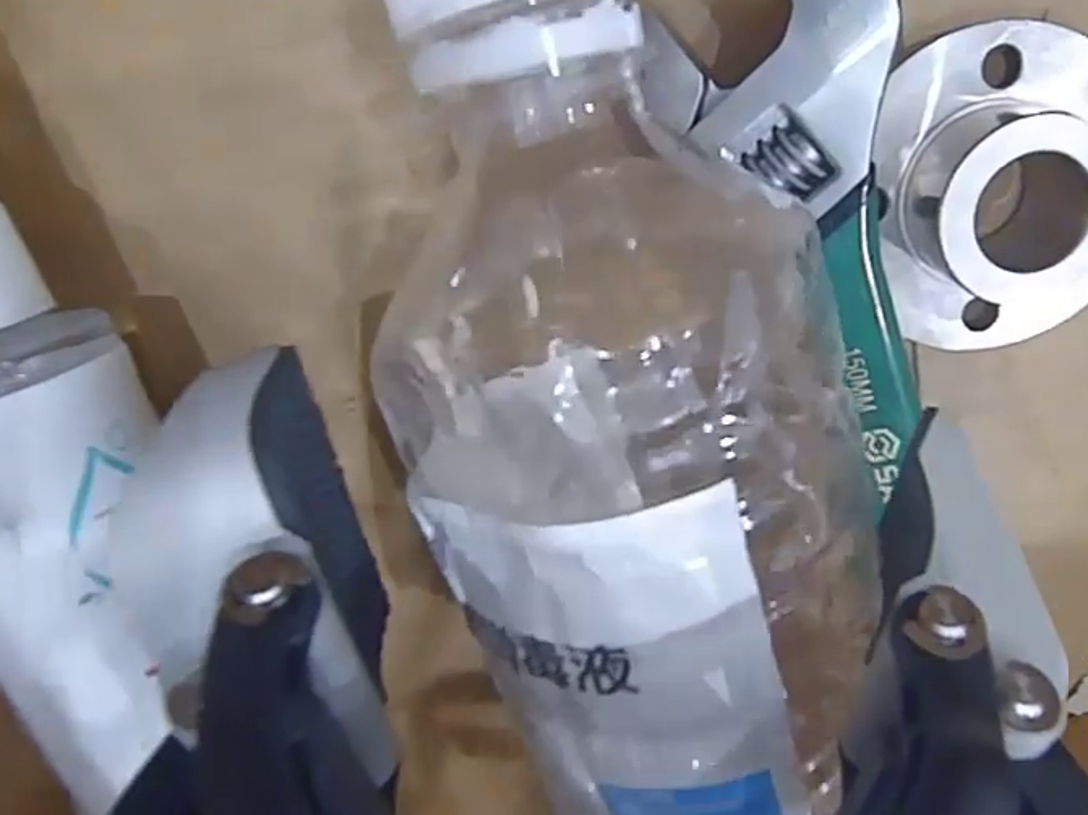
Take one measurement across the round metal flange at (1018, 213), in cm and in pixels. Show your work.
Real size ≈ 5.6 cm
Edge pixels: (1000, 22), (1031, 336)
Size in the image = √((1031 − 1000)² + (336 − 22)²) = 316 px
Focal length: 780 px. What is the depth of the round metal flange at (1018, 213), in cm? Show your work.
Distance = focal length × real size / size in the image = 780 × 5.6 / 316 = 13.8 cm
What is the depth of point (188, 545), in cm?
9.2
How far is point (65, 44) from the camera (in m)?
0.122
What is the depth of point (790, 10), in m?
0.129
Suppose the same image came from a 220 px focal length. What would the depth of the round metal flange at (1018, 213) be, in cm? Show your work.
Distance = focal length × real size / size in the image = 220 × 5.6 / 316 = 3.9 cm
